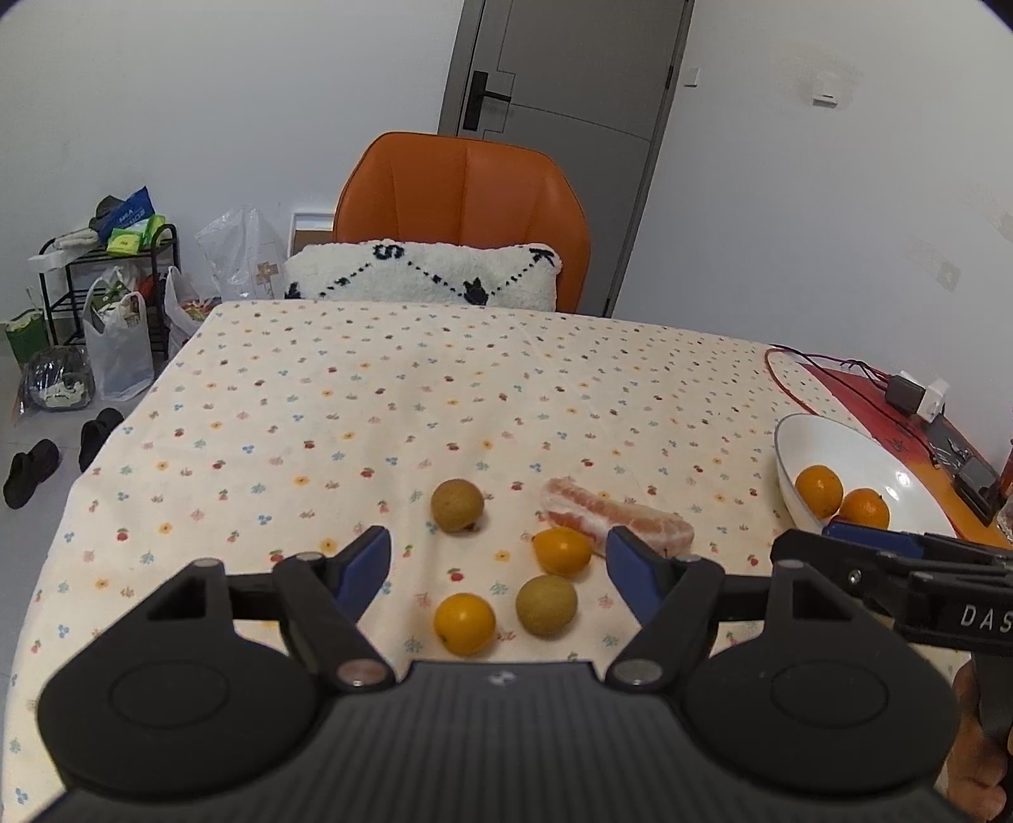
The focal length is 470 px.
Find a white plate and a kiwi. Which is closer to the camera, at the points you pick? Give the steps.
White plate: pixel (803, 438), depth ~ 33.4 cm
Kiwi: pixel (546, 601), depth ~ 18.7 cm
Depths: 18.7 < 33.4
Closer: kiwi
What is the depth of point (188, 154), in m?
1.265
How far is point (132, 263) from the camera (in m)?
1.269
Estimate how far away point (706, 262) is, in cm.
144.0
